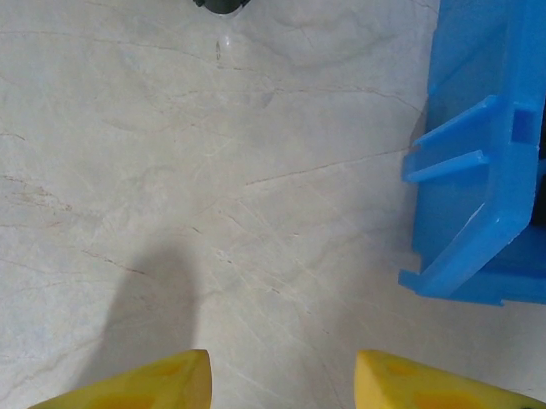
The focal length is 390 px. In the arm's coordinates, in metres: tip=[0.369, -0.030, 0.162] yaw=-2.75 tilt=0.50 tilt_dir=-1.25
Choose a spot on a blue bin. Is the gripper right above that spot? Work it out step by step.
Blue bin: pixel (512, 41)
Going straight down, the gripper lands at: (271, 293)
Gap right in the picture ≈ 0.079 m
Gap up in the picture ≈ 0.096 m
Picture right, in the arm's axes = (cos(yaw), sin(yaw)) = (cos(-2.75), sin(-2.75)) = (-0.924, -0.382)
Picture up, in the arm's axes = (-sin(yaw), cos(yaw)) = (0.382, -0.924)
Move = gap right × picture right + gap up × picture up = 0.079 × (-0.924, -0.382) + 0.096 × (0.382, -0.924) = (-0.036, -0.119) m
Target = tip + move = (0.369, -0.030) + (-0.036, -0.119) = (0.333, -0.149) m
Distance to move = √((-0.036)² + (-0.119)²) = 0.124 m
Lined up (within 0.02 m)? 0.124 ≥ 0.02, so no
